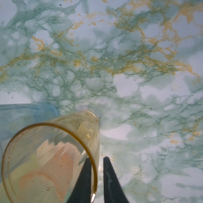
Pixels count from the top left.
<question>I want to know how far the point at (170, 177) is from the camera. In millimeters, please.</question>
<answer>225 mm.</answer>
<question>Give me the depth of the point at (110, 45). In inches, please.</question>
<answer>8.4 in.</answer>
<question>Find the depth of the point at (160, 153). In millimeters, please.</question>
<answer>223 mm.</answer>
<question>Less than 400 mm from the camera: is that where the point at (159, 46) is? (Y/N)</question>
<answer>Y.</answer>
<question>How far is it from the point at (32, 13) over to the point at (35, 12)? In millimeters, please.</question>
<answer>8 mm.</answer>
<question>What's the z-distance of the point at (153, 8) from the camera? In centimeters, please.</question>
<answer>20.1 cm.</answer>
